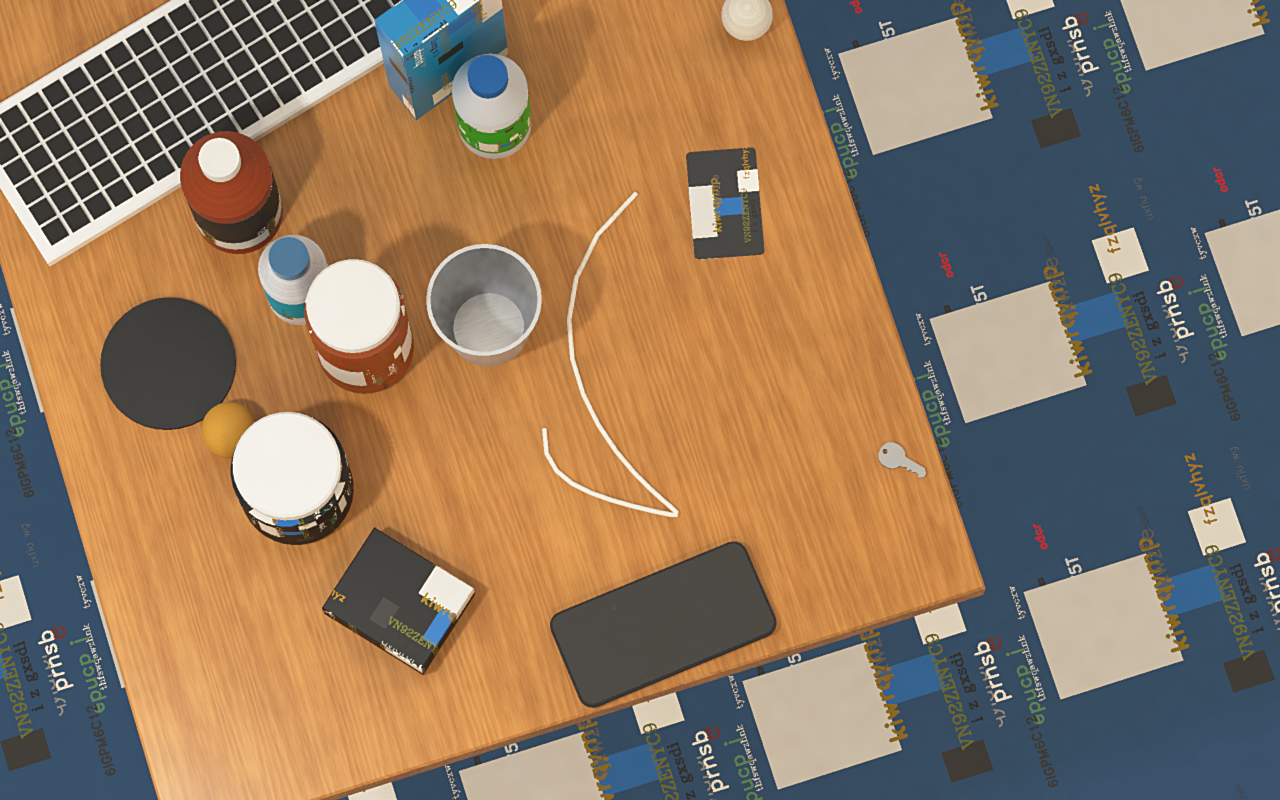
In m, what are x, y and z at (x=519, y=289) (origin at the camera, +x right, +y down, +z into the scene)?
(-0.091, -0.084, 3.217)

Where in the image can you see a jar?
(359, 326)

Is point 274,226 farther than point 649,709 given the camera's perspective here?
No

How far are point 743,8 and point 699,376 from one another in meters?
0.286

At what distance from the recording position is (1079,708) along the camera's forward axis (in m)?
4.093

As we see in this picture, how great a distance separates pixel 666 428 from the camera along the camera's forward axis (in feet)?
10.604

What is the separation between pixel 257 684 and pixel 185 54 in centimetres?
49.5

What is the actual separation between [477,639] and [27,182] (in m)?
0.496

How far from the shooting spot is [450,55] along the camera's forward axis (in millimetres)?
3203

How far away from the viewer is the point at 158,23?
328.9 cm

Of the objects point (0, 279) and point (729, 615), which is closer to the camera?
point (729, 615)

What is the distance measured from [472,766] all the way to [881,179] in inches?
27.94

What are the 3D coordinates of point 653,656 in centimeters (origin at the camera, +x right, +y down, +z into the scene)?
(1.0, 19.2, 318.5)

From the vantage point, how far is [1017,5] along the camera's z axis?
4.252 metres

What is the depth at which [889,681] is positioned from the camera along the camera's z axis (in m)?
4.100

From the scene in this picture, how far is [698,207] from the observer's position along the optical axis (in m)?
3.270

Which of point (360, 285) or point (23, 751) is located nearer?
point (360, 285)

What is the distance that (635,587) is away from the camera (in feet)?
10.487

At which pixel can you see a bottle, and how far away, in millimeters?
(290, 275), 3150 millimeters
